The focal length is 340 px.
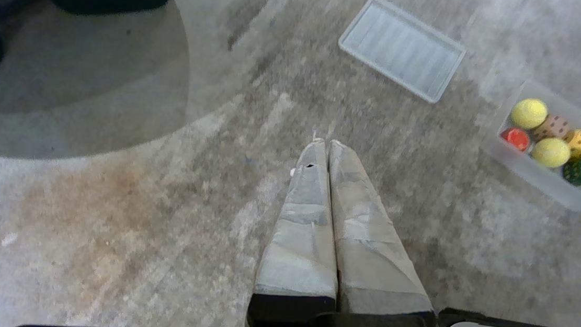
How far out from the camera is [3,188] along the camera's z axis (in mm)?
653

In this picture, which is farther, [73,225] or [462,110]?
[462,110]

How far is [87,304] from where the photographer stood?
60.3 cm

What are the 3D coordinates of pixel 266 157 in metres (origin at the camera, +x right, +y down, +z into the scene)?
(-0.050, -0.012, 0.711)

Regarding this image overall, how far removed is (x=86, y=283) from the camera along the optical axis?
0.614m

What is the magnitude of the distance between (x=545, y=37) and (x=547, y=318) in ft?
2.247

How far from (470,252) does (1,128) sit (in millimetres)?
989

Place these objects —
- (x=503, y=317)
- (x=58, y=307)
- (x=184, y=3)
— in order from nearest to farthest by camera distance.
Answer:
(x=58, y=307) < (x=503, y=317) < (x=184, y=3)

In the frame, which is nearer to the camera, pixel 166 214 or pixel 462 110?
pixel 166 214

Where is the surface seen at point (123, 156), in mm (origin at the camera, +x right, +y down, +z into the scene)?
(-339, -14, 688)

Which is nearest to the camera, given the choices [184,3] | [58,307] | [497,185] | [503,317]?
[58,307]

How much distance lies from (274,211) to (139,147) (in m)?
0.307

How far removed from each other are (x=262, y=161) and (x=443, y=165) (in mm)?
395

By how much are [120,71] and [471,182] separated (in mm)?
805

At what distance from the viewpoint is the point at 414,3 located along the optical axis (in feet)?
2.840

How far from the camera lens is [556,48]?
0.860 metres

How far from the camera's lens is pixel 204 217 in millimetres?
665

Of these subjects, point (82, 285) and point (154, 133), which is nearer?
point (82, 285)

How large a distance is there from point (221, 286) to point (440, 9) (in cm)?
84.2

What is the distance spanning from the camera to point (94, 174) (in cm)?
67.3

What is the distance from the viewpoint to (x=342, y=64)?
793 mm

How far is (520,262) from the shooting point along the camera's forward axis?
27.00 inches

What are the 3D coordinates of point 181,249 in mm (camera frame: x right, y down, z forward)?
(-208, 164, 643)
